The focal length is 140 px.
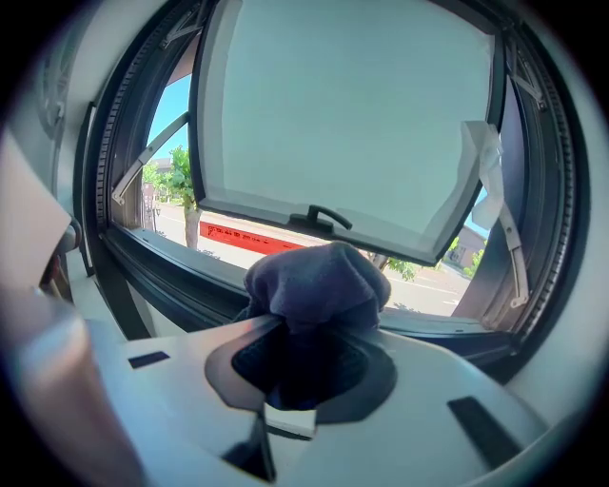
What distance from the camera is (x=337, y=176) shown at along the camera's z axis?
329 mm

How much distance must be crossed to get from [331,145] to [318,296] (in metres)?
0.340

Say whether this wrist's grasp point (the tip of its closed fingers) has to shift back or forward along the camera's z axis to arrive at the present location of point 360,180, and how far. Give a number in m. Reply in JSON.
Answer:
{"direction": "forward", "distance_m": 0.215}

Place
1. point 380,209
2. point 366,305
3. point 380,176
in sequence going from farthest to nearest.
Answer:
1. point 380,209
2. point 380,176
3. point 366,305

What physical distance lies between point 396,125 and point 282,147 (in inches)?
10.81

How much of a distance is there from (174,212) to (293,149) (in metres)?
3.556

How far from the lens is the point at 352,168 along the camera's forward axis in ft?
1.022

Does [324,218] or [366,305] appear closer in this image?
[366,305]

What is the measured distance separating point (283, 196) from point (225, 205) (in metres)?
0.202

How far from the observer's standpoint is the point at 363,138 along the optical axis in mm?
268

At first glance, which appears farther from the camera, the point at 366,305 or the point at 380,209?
the point at 380,209

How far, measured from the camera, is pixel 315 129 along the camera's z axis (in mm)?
280

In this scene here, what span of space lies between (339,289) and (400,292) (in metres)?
3.605

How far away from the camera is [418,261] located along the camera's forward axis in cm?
36.5

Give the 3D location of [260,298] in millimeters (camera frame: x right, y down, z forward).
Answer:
(-35, 41, 102)

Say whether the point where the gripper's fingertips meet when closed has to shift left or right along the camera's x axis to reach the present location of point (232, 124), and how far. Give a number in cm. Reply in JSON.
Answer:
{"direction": "left", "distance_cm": 19.2}

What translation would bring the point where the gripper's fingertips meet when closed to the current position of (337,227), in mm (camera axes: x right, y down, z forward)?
(92, -98, 278)

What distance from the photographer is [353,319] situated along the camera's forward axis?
0.272ft

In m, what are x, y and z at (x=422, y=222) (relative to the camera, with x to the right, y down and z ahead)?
(0.321, -0.062, 0.328)

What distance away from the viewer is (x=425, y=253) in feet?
1.180

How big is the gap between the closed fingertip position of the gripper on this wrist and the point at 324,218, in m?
0.299

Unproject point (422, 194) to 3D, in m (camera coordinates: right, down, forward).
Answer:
(0.296, -0.127, 0.294)

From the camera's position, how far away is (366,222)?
373 mm

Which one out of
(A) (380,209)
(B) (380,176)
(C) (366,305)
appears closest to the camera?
(C) (366,305)

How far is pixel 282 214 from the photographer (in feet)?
1.345

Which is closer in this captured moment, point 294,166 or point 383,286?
point 383,286

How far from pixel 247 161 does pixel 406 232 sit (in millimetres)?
487
